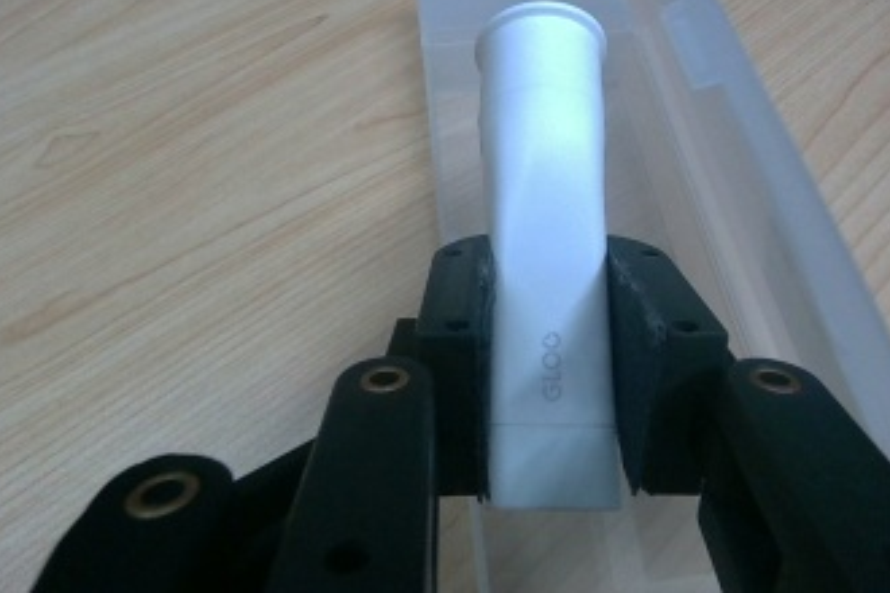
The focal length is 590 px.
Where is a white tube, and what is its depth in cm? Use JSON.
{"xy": [540, 230], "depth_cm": 10.2}
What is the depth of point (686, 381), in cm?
7.6
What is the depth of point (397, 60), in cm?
21.3
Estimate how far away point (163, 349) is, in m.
0.155
